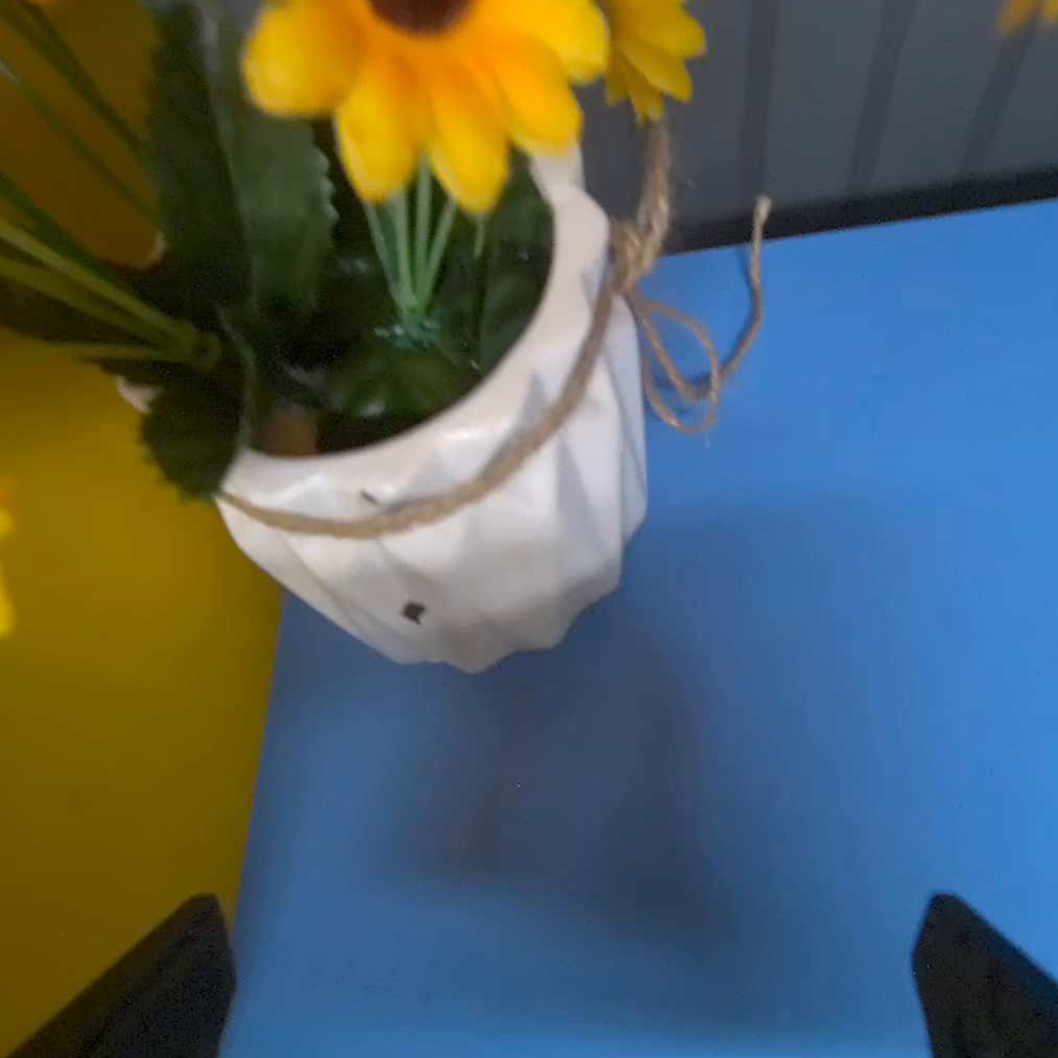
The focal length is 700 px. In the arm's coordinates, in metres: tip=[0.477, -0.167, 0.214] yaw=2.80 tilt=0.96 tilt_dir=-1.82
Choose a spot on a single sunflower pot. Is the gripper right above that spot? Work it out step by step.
Single sunflower pot: pixel (466, 558)
Spot straight below the gripper: (605, 927)
Gap right in the image ≈ -0.016 m
Gap up in the image ≈ 0.052 m
Image right, in the arm's axes = (cos(yaw), sin(yaw)) = (cos(2.80), sin(2.80)) = (-0.942, 0.335)
Image up, in the arm's axes = (-sin(yaw), cos(yaw)) = (-0.335, -0.942)
Move = gap right · image right + gap up · image up = -0.016 · (-0.942, 0.335) + 0.052 · (-0.335, -0.942) = (-0.002, -0.054) m
Goal = tip + move = (0.477, -0.167) + (-0.002, -0.054) = (0.475, -0.221) m
Distance to move = √((-0.002)² + (-0.054)²) = 0.054 m
Lined up (within 0.02 m)? 0.054 ≥ 0.02, so no
